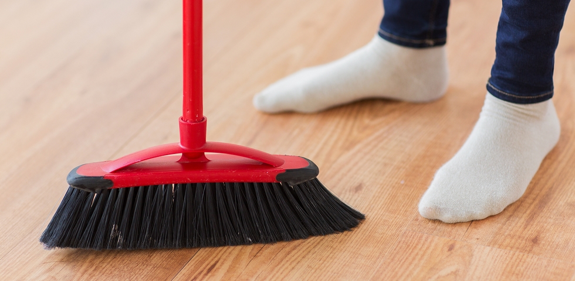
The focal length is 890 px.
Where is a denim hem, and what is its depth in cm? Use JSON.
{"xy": [518, 97], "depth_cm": 100.8}
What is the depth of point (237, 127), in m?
1.152
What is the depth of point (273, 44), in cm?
138.9
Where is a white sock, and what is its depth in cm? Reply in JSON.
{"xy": [361, 79], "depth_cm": 118.5}
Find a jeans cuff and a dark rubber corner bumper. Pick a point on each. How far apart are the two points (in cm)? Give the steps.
Jeans cuff: pixel (411, 41), depth ≈ 116.9 cm
Dark rubber corner bumper: pixel (87, 181), depth ≈ 88.1 cm
Gap across the image ≈ 40.0 cm
Depth gap = 116.9 - 88.1 = 28.8 cm
Total distance = √(gap across the image² + depth gap²) = √(40.0² + 28.8²) = 49.3 cm
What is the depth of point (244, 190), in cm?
91.6
